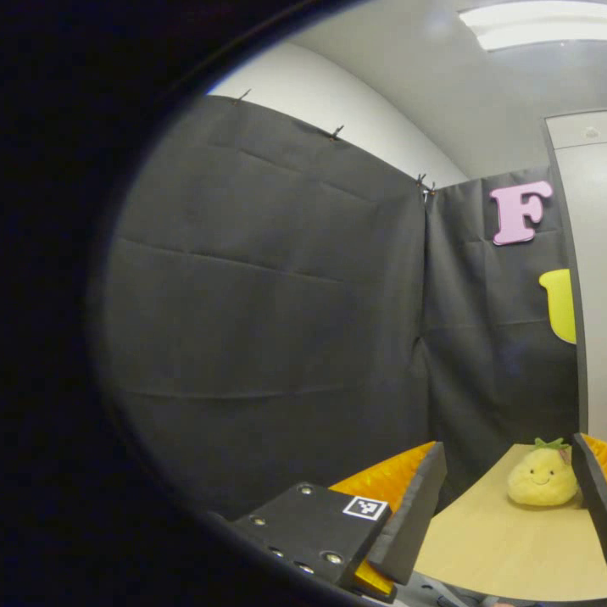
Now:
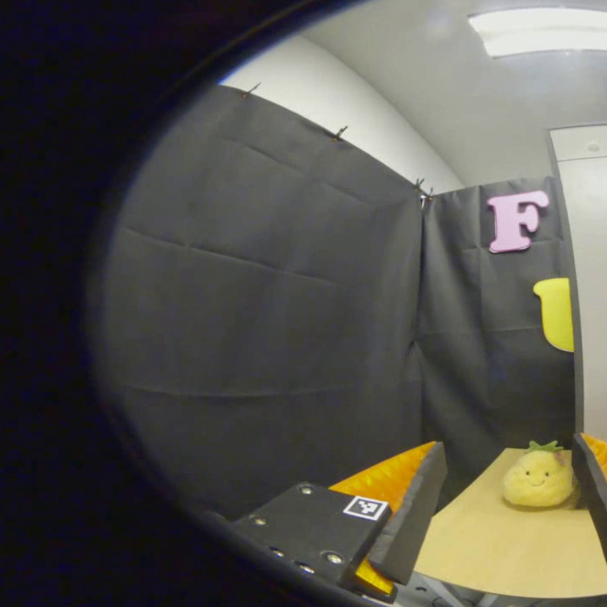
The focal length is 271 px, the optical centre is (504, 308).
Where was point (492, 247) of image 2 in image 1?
[497, 240]
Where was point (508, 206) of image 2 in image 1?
[511, 197]
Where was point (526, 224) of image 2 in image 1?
[530, 215]
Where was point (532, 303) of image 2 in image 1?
[538, 295]
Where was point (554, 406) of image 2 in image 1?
[561, 401]
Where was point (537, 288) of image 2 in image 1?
[542, 280]
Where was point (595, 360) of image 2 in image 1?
[598, 354]
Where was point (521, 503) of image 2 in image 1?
[526, 502]
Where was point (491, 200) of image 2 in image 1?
[494, 192]
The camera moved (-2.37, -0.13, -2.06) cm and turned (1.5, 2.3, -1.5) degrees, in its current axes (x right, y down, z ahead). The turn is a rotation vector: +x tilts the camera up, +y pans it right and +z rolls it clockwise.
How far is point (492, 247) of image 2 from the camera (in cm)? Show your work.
Same point in image 1: (497, 240)
Lens distortion: too large to triangulate
Depth ~ 127.1 cm
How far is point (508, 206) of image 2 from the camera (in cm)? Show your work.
Same point in image 1: (511, 197)
Lens distortion: too large to triangulate
Depth ~ 129.5 cm
